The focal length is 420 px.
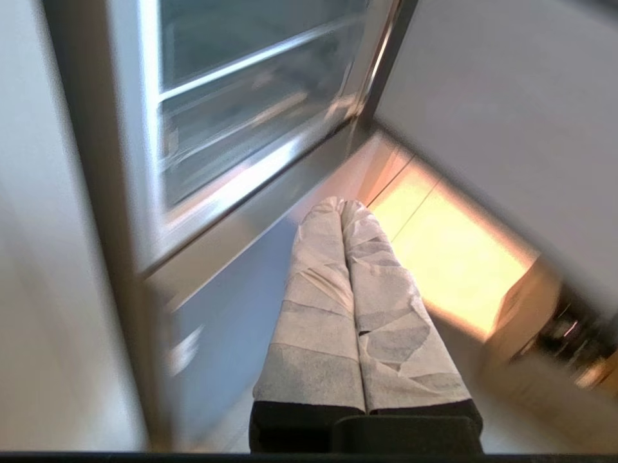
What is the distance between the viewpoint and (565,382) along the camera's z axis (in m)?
1.295

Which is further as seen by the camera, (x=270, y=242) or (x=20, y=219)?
(x=270, y=242)

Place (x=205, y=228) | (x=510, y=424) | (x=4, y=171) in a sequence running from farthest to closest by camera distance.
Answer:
(x=510, y=424)
(x=205, y=228)
(x=4, y=171)

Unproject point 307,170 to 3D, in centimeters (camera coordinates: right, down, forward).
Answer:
(-0.3, -10.6, 72.8)

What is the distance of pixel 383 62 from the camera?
735 millimetres

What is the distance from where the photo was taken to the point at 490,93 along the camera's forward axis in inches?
26.65

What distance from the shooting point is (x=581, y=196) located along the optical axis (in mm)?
693

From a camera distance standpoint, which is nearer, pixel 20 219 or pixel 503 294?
pixel 20 219

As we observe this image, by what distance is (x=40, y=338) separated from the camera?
41.4cm

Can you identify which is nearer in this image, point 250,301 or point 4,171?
point 4,171

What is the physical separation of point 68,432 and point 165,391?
0.131 meters

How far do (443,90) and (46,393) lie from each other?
0.722m

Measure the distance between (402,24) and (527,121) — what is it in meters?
0.255

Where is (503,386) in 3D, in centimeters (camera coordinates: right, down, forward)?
(66.8, 53.6, 143.2)

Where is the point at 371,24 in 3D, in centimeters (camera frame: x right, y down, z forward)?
(10.4, -34.5, 69.9)

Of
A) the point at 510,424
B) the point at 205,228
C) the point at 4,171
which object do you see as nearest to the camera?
the point at 4,171

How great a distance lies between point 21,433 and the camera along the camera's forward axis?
46.1 cm

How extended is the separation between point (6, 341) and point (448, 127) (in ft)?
2.315

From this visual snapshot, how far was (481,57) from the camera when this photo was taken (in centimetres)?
65.3

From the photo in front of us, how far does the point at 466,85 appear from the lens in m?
0.688

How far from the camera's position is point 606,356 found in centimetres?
152.7

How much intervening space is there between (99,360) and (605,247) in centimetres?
79.6

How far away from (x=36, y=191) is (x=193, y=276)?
0.238 metres
